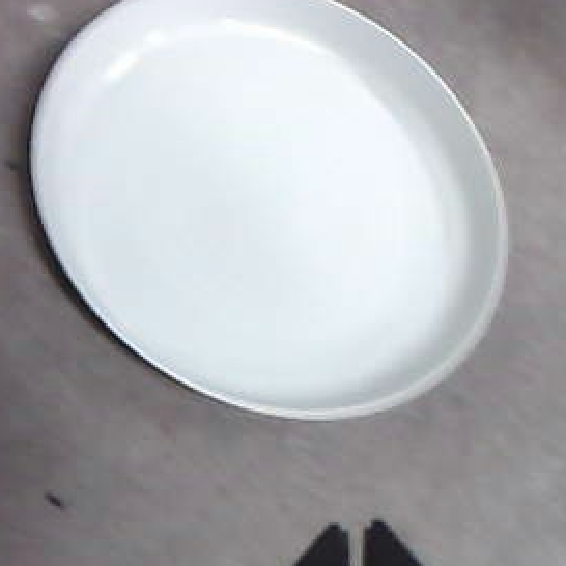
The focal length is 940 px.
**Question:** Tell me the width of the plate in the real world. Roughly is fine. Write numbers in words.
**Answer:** seven inches

